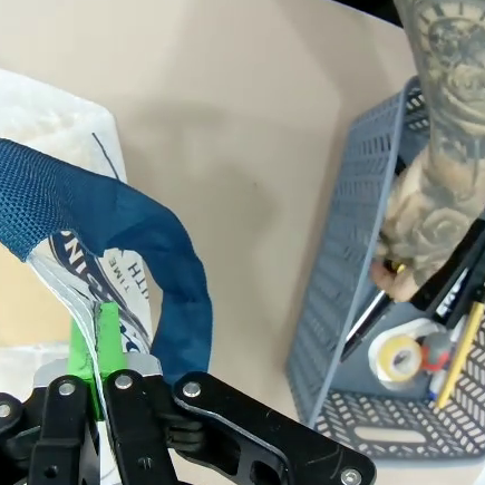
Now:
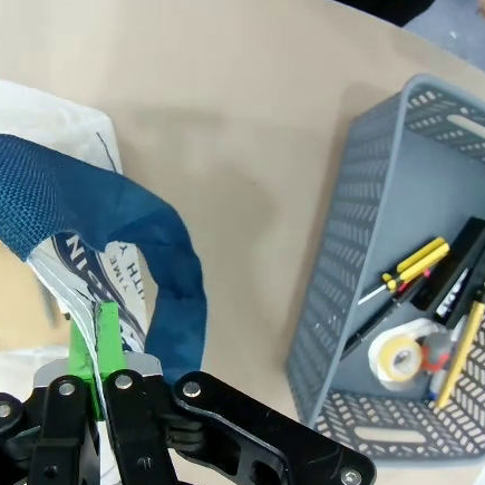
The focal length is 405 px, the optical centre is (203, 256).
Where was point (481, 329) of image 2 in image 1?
[480, 329]
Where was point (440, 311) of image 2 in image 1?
[440, 311]
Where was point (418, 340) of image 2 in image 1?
[418, 340]
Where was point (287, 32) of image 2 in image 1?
[287, 33]
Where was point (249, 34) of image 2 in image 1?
[249, 35]
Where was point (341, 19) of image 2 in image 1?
[341, 20]
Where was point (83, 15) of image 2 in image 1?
[84, 16]
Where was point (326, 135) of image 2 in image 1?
[326, 136]
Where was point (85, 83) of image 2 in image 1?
[86, 83]
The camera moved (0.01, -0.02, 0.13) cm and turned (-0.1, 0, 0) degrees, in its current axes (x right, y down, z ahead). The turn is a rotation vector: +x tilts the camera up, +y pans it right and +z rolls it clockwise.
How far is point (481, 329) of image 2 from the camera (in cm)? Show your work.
In image 1: (480, 329)
Lens distortion: too large to triangulate
Depth by eye ≈ 32.7 cm
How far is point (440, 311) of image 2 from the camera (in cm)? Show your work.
In image 1: (440, 311)
Lens distortion: too large to triangulate
Depth by eye ≈ 32.0 cm
